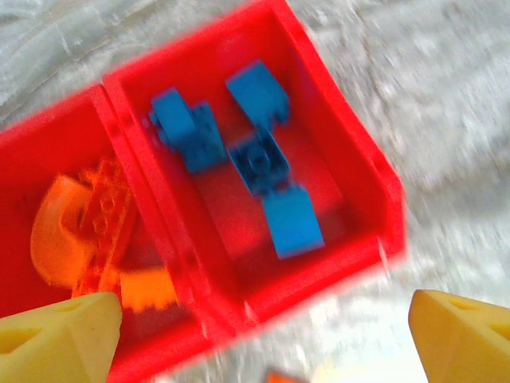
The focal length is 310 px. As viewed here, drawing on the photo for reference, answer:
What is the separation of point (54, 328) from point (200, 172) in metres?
0.184

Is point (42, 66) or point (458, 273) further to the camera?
point (42, 66)

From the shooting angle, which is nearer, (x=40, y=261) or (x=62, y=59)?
(x=40, y=261)

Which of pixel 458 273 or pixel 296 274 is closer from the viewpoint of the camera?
pixel 296 274

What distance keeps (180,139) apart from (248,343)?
0.155 metres

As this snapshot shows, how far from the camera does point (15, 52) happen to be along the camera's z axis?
288 mm

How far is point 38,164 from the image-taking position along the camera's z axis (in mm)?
214

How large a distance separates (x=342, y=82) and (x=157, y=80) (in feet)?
0.482

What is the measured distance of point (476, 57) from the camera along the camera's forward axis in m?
0.248

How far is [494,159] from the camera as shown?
23.5 centimetres

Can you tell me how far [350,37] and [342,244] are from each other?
17.3 cm

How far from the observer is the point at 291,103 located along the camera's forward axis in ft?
0.806

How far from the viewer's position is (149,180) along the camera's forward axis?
17.2 cm

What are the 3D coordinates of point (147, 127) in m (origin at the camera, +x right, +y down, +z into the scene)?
(-0.068, -0.039, 0.190)

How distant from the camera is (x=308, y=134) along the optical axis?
246mm

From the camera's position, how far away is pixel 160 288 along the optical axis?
0.685 ft

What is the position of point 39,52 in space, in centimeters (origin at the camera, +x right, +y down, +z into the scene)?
(-20.3, -12.9, 28.6)
